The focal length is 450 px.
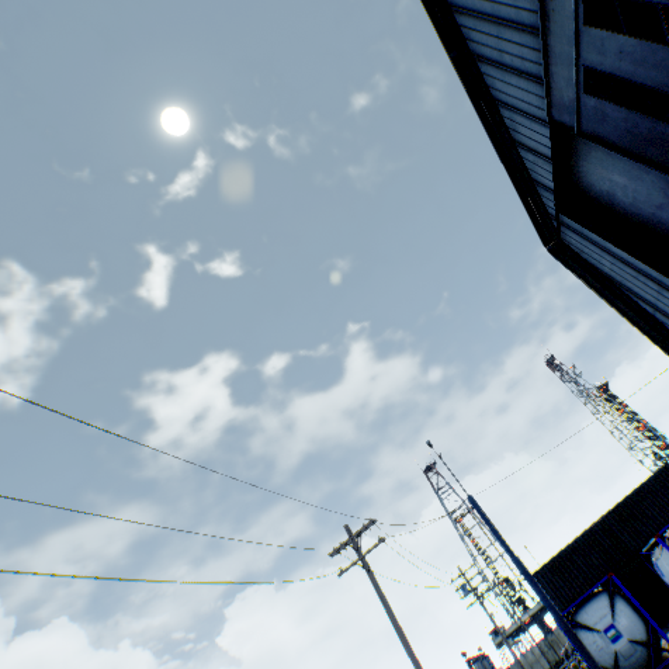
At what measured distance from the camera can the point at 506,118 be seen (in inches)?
524

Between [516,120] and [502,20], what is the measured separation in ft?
9.63

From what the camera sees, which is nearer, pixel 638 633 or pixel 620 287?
pixel 620 287

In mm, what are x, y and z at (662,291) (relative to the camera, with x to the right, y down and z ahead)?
(9637, -1272, 12188)

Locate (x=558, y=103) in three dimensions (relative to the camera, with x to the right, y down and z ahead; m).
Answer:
(5.72, -5.88, 10.66)

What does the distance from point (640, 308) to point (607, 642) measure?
1262cm

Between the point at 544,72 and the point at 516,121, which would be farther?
the point at 516,121

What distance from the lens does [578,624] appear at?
16894mm

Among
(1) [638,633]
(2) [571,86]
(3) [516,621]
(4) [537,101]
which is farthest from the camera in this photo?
(3) [516,621]

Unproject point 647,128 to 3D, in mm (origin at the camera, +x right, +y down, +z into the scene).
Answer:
(6714, -4418, 8822)

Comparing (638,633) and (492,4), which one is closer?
(492,4)

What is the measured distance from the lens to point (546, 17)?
926cm

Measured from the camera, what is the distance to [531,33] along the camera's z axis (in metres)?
10.1

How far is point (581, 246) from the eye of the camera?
1442 cm

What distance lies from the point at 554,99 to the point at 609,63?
6.94ft

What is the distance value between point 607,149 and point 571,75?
6.40 ft

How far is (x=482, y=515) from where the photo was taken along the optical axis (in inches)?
688

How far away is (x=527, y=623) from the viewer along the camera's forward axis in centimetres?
6708

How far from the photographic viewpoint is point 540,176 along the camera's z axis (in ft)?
45.2

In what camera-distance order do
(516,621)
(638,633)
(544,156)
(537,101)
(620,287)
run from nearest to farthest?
(537,101)
(544,156)
(620,287)
(638,633)
(516,621)

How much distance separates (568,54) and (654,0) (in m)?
2.44

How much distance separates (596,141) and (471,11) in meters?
4.96

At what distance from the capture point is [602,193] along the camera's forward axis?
1244 cm
